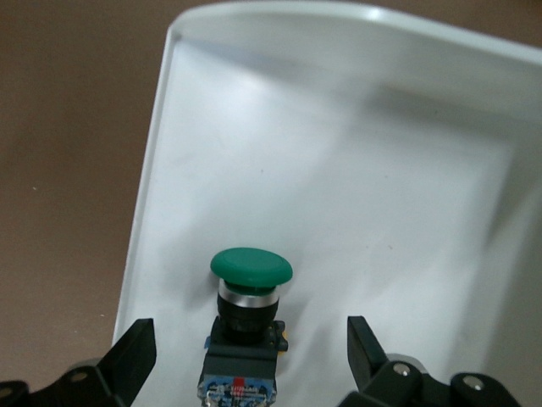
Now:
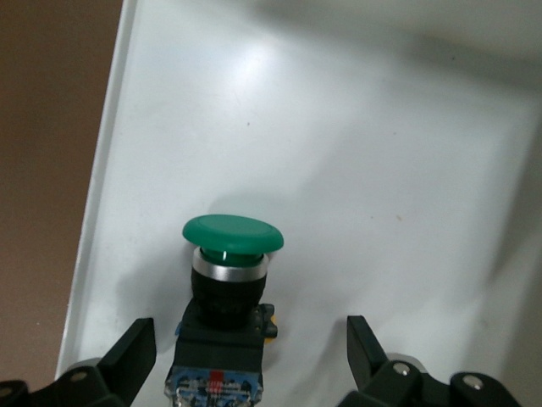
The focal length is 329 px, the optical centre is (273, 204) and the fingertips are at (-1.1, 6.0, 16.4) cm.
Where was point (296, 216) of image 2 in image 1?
[303, 247]
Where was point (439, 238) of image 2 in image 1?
[425, 264]
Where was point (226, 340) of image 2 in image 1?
[246, 353]
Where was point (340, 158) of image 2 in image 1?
[339, 198]
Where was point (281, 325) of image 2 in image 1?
[291, 337]
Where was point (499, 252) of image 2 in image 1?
[476, 276]
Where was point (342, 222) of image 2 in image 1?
[342, 251]
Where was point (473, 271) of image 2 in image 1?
[455, 292]
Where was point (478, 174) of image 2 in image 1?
[459, 208]
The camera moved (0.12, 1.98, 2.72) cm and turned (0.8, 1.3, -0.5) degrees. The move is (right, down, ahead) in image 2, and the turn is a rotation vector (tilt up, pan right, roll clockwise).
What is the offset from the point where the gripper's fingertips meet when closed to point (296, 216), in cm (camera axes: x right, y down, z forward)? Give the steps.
In image 1: (303, 247)
Lens distortion: small
Corrected for the turn = (303, 247) rotated by (-0.8, -1.3, 0.5) degrees = (295, 252)
Shift in y = 252 - 216 = 36 px
Pixels from centre = 252 - 204 = 48 px
Depth = (focal length × move down - pixels from centre × move ahead) / shift = (329 × 1.98 - 48 × 2.72) / 36 = (651.42 - 130.56) / 36 = 520.86 / 36 = 14.5 cm
Right of the camera = (x - centre x) × depth / focal length = (296 - 273) × 14.5 / 329 = 1.0 cm
Down from the camera = (y - centre y) × depth / focal length = (216 - 204) × 14.5 / 329 = 0.5 cm
Offset = (right, down, depth) - fingertips = (1.0, 0.5, 14.5) - (-1.1, 6.0, 16.4) = (2.1, -5.5, -1.9) cm
Between the fingers? no
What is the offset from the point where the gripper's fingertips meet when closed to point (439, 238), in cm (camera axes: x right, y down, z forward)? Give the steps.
In image 1: (425, 264)
Lens distortion: small
Corrected for the turn = (425, 264) rotated by (-0.8, -1.3, 0.5) degrees = (416, 269)
Shift in y = 269 - 238 = 31 px
Pixels from centre = 269 - 204 = 65 px
Depth = (focal length × move down - pixels from centre × move ahead) / shift = (329 × 1.98 - 65 × 2.72) / 31 = (651.42 - 176.8) / 31 = 474.62 / 31 = 15.3 cm
Right of the camera = (x - centre x) × depth / focal length = (439 - 273) × 15.3 / 329 = 7.7 cm
Down from the camera = (y - centre y) × depth / focal length = (238 - 204) × 15.3 / 329 = 1.6 cm
Offset = (right, down, depth) - fingertips = (7.7, 1.6, 15.3) - (-1.1, 6.0, 16.4) = (8.8, -4.4, -1.1) cm
Between the fingers? no
